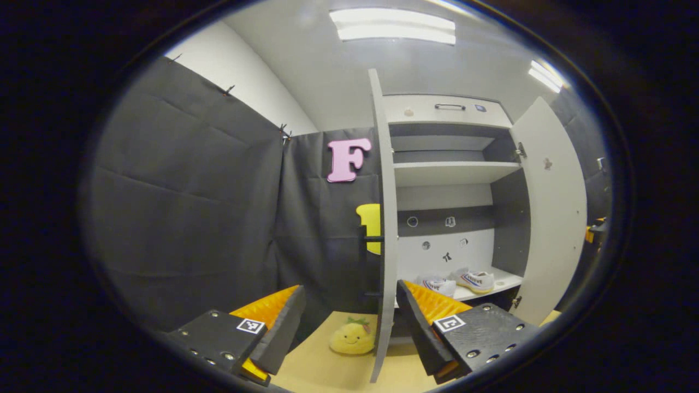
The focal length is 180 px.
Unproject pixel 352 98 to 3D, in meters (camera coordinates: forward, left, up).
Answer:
(2.274, -0.048, 1.740)

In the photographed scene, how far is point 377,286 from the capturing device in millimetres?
859

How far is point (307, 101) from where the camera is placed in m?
2.335

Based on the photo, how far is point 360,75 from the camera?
177.1 cm

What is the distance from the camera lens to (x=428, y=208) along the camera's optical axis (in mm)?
713

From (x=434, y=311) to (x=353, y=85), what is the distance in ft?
8.786

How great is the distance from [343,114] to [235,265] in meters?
2.904

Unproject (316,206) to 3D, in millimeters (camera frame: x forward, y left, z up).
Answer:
(1043, 199, -55)

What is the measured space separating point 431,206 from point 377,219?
12.87 inches

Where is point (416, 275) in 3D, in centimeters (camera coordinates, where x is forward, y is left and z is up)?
(67.5, -30.4, -39.2)

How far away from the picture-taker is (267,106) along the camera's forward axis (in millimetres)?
1597

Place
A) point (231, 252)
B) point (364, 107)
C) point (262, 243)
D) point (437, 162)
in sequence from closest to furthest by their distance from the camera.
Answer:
point (437, 162), point (231, 252), point (262, 243), point (364, 107)

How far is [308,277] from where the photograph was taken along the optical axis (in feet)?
3.060

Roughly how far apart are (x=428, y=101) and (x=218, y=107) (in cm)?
100.9

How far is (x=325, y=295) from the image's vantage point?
89.9 centimetres

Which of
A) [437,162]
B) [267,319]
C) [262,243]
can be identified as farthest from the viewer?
[262,243]

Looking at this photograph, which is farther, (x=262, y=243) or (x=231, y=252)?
(x=262, y=243)

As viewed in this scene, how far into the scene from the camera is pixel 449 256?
65.6cm

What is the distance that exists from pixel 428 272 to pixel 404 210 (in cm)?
34.2

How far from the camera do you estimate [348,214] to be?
1.002 m

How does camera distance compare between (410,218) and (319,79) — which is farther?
(319,79)

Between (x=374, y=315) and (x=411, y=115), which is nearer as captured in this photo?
(x=411, y=115)

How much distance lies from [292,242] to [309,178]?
0.466 metres
